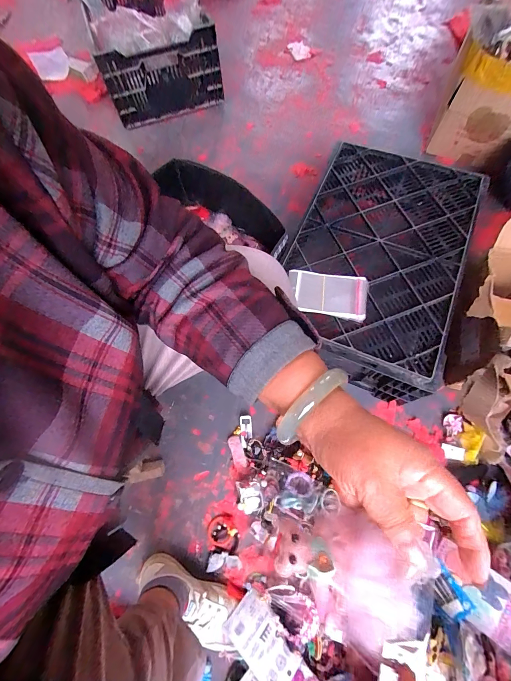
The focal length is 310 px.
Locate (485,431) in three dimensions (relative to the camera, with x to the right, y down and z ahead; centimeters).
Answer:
(51.2, 20.3, 68.8)

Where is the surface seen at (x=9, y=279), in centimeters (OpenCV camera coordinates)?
(-14.3, -3.5, 17.9)

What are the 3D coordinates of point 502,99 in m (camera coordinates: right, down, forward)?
(0.631, -0.614, 0.786)

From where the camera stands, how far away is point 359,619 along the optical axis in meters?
0.192

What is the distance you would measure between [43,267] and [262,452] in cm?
62.2

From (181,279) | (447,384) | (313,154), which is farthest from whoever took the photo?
(313,154)

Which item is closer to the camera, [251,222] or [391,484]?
[391,484]

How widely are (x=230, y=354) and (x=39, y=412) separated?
0.132 m

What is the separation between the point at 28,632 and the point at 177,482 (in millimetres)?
453

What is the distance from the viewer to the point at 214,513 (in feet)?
2.256

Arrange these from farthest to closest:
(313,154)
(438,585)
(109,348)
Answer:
(313,154), (438,585), (109,348)

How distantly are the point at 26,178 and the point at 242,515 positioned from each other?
70.8 centimetres

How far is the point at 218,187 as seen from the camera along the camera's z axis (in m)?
0.824

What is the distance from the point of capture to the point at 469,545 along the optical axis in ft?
0.620

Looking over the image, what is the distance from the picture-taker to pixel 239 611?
1.957ft

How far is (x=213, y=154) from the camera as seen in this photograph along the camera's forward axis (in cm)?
117.3

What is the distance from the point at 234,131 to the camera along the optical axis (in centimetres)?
120.9

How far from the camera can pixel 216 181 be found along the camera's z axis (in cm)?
83.1

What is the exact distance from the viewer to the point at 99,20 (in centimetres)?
116.0

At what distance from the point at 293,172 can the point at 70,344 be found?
1.072 meters

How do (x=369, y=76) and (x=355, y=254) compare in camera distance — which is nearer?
(x=355, y=254)

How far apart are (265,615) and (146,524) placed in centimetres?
30.5

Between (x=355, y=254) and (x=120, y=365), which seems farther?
(x=355, y=254)
